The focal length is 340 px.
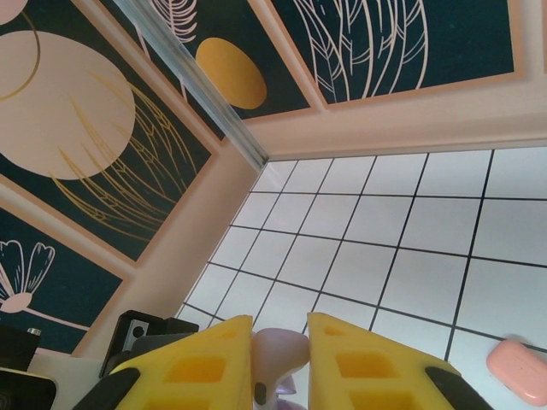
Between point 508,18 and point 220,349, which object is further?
point 508,18

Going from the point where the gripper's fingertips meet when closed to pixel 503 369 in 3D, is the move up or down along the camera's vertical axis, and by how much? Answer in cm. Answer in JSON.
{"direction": "down", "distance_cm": 13.2}

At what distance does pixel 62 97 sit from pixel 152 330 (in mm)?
580

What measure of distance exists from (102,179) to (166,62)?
0.947 ft

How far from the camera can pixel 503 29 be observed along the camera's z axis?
1.395 feet

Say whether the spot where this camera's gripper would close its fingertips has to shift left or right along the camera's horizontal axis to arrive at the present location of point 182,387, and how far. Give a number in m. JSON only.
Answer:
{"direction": "left", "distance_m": 0.018}

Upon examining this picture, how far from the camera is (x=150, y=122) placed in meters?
0.715

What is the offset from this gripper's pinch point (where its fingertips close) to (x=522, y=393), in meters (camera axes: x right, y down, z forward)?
(0.244, 0.148, 0.238)

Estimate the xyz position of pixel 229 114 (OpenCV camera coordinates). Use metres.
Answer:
(-0.108, -0.233, 0.833)

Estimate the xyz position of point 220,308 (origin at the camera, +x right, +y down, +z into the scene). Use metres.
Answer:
(-0.102, 0.193, 0.648)

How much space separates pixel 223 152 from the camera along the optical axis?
857 millimetres

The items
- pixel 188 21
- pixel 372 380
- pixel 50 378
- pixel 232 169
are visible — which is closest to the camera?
pixel 372 380

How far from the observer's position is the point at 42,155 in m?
0.578

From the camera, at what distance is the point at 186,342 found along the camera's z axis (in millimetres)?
74

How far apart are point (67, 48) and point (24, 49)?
0.219 ft

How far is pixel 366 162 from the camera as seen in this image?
0.675m

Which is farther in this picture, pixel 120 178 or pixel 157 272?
pixel 157 272

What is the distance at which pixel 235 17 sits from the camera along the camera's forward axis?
1.966 feet

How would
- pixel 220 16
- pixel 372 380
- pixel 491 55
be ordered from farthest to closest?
pixel 220 16
pixel 491 55
pixel 372 380

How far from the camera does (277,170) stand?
0.829 meters

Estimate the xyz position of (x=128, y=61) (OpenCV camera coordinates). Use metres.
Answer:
(-0.291, -0.297, 0.674)

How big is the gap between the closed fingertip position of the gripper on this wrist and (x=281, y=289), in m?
0.514

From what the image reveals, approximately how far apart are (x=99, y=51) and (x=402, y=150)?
23.90 inches

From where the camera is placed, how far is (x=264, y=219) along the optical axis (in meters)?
0.741

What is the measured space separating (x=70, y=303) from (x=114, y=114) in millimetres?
369

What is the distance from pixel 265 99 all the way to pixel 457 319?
558 millimetres
